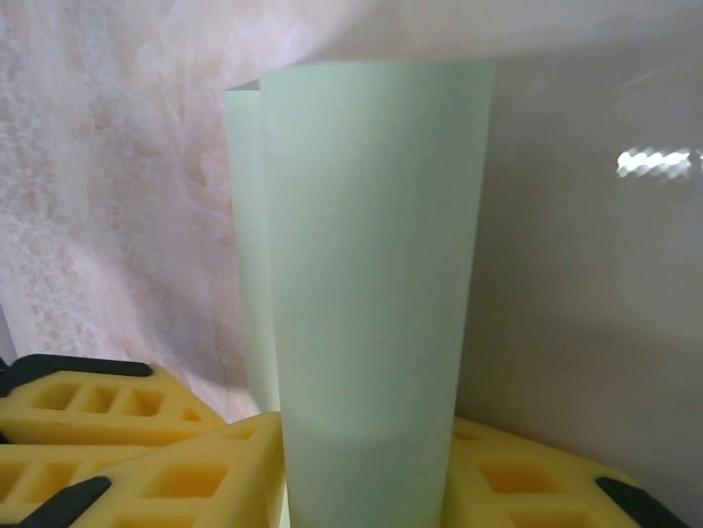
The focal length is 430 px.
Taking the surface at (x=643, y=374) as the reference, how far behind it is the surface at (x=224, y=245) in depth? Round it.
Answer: 0.07 m
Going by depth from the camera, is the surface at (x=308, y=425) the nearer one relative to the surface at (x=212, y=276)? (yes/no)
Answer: yes
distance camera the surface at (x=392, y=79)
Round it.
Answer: 0.04 m
